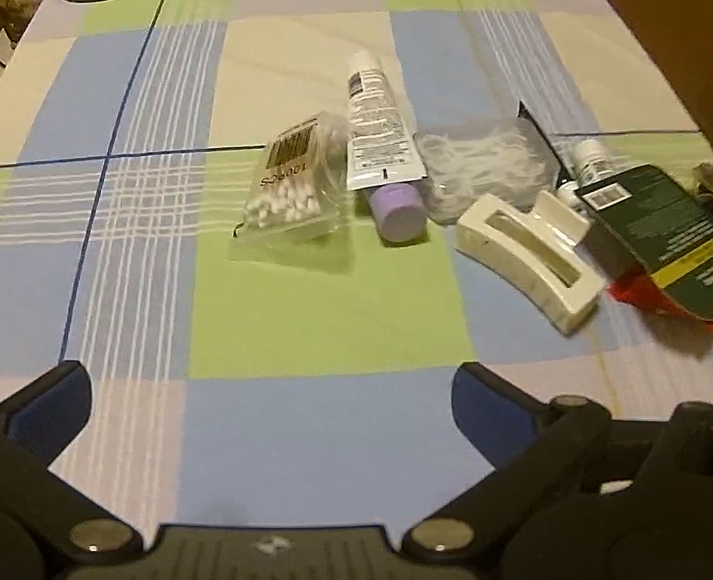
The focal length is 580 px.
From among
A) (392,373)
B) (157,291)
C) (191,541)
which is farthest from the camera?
(157,291)

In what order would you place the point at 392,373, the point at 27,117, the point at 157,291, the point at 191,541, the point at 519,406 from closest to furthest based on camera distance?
the point at 191,541, the point at 519,406, the point at 392,373, the point at 157,291, the point at 27,117

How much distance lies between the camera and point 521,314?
312mm

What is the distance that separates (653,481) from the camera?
7.1cm

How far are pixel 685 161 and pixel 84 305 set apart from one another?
1.394ft

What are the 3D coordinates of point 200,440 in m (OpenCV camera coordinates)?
(-0.073, 0.074, 0.268)

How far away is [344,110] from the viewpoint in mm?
405

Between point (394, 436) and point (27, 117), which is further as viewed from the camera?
point (27, 117)

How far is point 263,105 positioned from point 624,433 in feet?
1.219

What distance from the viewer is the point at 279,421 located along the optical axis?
0.275 meters

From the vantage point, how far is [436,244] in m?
0.338

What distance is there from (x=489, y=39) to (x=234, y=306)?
325 mm

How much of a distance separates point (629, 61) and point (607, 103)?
7.9cm

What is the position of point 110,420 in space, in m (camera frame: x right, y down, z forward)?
(-0.121, 0.068, 0.270)

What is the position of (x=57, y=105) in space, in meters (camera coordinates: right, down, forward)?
(-0.238, -0.146, 0.407)

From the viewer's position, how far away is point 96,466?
0.256 meters

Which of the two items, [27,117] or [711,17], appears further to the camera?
[27,117]

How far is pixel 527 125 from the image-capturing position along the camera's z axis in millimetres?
363

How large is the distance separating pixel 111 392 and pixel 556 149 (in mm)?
320

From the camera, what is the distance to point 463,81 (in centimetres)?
42.7

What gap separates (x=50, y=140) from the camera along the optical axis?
385 mm

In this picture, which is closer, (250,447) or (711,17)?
(250,447)

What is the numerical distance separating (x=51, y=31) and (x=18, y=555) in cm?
56.2
